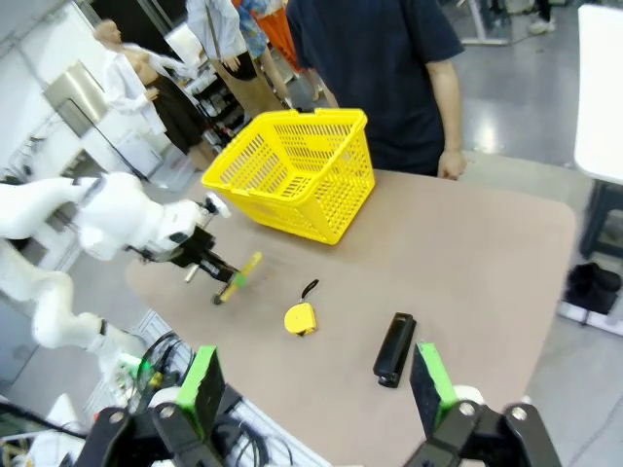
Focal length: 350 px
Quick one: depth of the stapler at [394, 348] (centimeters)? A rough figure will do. 51 centimeters
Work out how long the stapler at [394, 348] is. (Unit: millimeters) 122 millimeters
